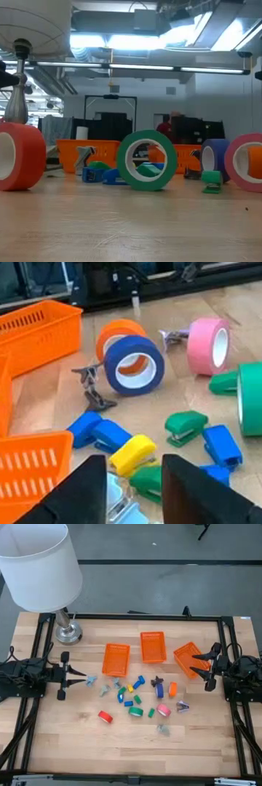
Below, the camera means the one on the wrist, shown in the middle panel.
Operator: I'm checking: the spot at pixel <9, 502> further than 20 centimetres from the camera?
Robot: Yep
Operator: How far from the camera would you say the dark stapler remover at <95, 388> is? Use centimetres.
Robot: 47.8 centimetres or so.
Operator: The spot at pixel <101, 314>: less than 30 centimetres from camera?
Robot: Nope
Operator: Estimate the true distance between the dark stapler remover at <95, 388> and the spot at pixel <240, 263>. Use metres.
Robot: The distance is about 0.457 metres.
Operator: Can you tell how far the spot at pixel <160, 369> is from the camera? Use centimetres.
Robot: Close to 43.7 centimetres.
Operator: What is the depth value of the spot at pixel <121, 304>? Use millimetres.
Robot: 737 millimetres from the camera.
